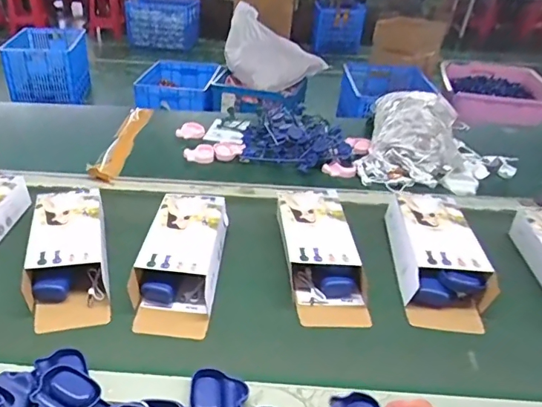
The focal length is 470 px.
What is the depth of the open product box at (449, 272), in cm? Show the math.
Opposite edges: (429, 194), (458, 332)
Physical size ≈ 20.6 cm
Size in the image = √((458 − 429)² + (332 − 194)²) = 141 px
Distance from the camera = focal length × physical size ÷ size in the image = 470 × 20.6 ÷ 141 = 68.7 cm
